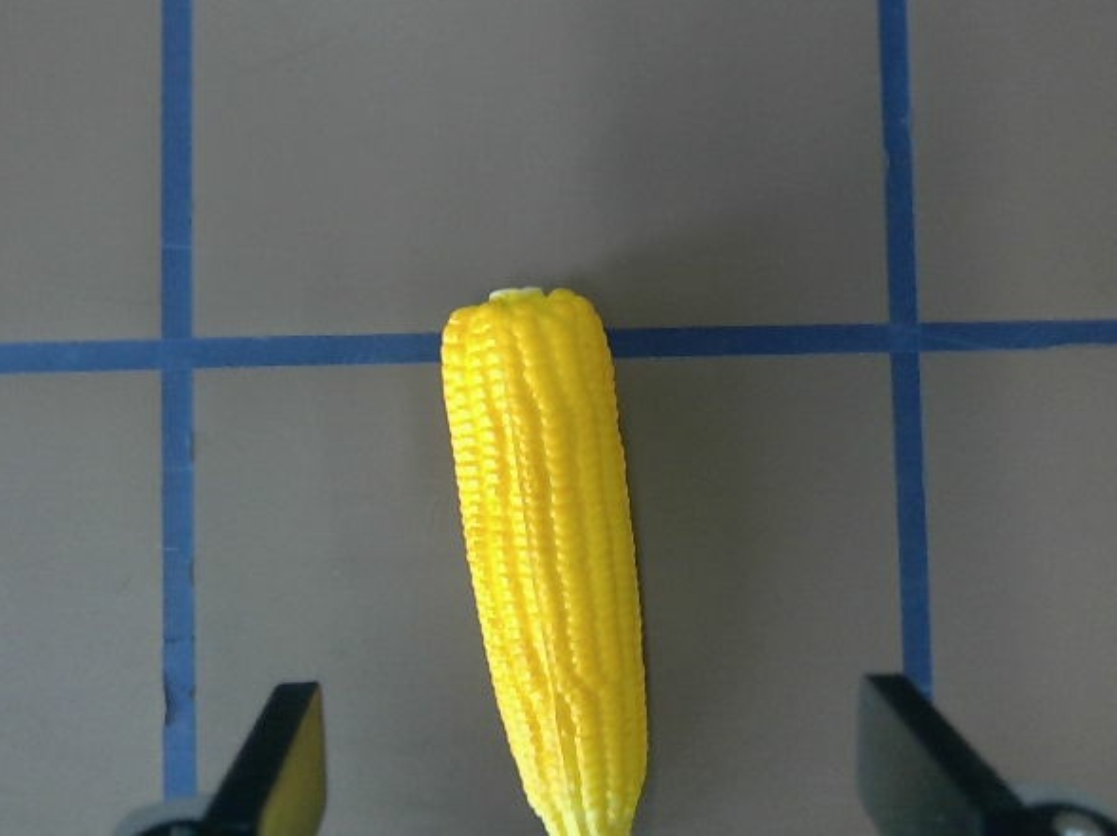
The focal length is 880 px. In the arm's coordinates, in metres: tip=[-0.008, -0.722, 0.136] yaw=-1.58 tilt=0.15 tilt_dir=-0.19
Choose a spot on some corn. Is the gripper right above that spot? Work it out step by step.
Corn: at (530, 385)
Spot straight below the gripper: (552, 601)
Error right in the picture ≈ -0.006 m
Error up in the picture ≈ 0.060 m
Picture right, in the arm's axes = (cos(yaw), sin(yaw)) = (cos(-1.58), sin(-1.58)) = (-0.009, -1.000)
Picture up, in the arm's axes = (-sin(yaw), cos(yaw)) = (1.000, -0.009)
Move = error right × picture right + error up × picture up = -0.006 × (-0.009, -1.000) + 0.060 × (1.000, -0.009) = (0.060, 0.005) m
Target = tip + move = (-0.008, -0.722) + (0.060, 0.005) = (0.052, -0.717) m
Distance to move = √(0.060² + 0.005²) = 0.060 m
Lined up (within 0.02 m)? 0.060 ≥ 0.02, so no
